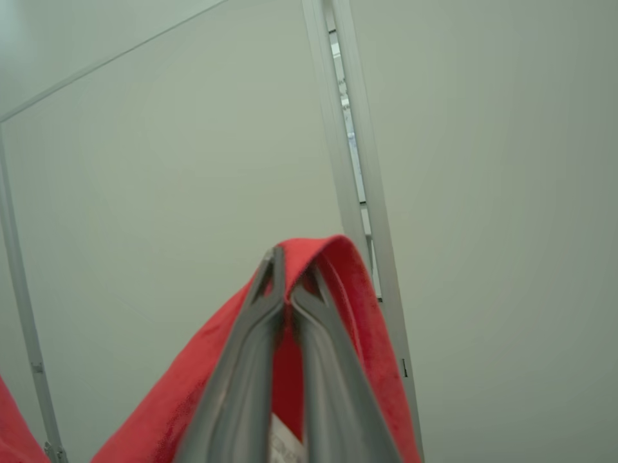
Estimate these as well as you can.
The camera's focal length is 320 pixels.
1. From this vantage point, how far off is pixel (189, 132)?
66.6cm
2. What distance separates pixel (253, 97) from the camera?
61.7cm
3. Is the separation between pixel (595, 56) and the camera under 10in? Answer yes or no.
no
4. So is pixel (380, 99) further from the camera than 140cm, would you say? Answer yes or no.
no
